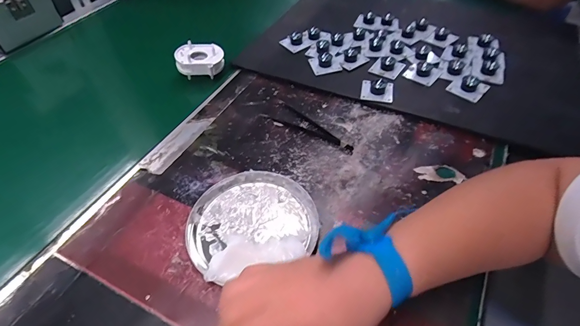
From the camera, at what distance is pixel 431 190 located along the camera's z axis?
36.5 cm

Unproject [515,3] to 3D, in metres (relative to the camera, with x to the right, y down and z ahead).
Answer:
(0.439, -0.310, 0.653)

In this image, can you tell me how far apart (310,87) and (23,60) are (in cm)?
54.6

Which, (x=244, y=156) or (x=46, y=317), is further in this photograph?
(x=244, y=156)

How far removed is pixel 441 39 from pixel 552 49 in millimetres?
277

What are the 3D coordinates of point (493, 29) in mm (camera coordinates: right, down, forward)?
(461, -303, 757)

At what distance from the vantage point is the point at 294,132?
43.2 cm

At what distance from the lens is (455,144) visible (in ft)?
1.34

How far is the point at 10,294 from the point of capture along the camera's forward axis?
30.5 cm

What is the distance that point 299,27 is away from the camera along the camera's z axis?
65.8cm

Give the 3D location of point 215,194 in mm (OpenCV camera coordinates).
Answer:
(-82, 35, 370)

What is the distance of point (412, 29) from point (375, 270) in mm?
475

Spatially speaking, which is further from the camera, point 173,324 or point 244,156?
point 244,156

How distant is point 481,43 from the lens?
0.54m

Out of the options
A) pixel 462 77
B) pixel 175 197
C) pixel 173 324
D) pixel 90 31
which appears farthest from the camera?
pixel 90 31

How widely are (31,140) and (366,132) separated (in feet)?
2.31

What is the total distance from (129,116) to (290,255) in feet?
2.73

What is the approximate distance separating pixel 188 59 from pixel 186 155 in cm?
16.5

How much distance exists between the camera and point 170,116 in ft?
3.35

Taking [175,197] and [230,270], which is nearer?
[230,270]

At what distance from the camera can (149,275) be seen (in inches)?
12.26

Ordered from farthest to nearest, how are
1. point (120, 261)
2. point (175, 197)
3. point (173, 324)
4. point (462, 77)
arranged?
point (462, 77) → point (175, 197) → point (120, 261) → point (173, 324)

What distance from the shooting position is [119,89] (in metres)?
0.90
